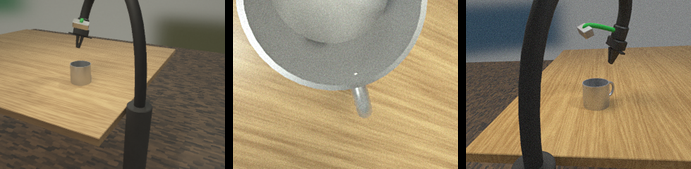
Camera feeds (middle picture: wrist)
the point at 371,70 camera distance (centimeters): 18.0
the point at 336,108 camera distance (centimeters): 27.2
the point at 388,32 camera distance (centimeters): 20.5
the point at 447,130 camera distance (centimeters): 29.1
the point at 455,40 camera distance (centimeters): 25.6
